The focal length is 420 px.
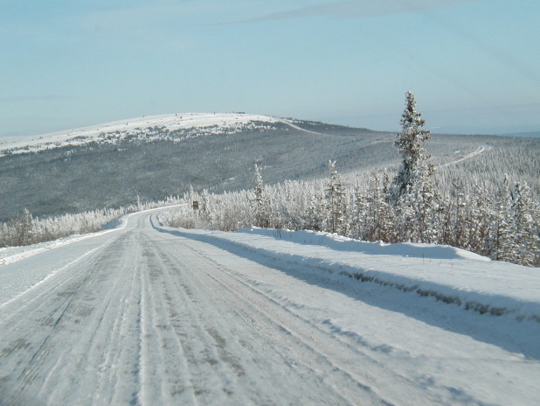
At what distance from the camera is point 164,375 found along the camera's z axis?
3514 millimetres

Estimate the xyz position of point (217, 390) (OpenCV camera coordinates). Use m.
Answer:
(-0.40, 1.43, 3.20)

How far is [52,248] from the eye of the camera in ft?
80.0

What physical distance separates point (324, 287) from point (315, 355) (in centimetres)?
286

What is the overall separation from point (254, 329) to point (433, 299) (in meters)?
2.31

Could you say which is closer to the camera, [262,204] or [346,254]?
[346,254]

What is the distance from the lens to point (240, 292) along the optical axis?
21.8ft

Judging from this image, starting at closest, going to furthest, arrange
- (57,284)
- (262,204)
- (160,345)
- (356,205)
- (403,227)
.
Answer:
1. (160,345)
2. (57,284)
3. (403,227)
4. (356,205)
5. (262,204)

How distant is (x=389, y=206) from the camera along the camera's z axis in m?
32.9

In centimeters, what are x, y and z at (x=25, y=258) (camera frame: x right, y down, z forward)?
(-1108, 252, 1906)

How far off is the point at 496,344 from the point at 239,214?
64.5 metres

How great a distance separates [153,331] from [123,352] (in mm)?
692

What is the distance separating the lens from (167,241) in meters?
21.8

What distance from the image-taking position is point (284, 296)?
20.2ft

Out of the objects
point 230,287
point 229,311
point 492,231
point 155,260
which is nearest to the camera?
point 229,311

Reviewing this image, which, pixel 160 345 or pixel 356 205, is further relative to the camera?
pixel 356 205

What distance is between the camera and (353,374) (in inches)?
132

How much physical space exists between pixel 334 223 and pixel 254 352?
34.7 m

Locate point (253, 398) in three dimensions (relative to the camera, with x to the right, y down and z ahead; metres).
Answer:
(-0.12, 1.41, 3.03)

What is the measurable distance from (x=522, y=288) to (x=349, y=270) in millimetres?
2883

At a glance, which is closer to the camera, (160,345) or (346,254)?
(160,345)

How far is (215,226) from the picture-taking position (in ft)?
160

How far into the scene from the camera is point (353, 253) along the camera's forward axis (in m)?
9.48
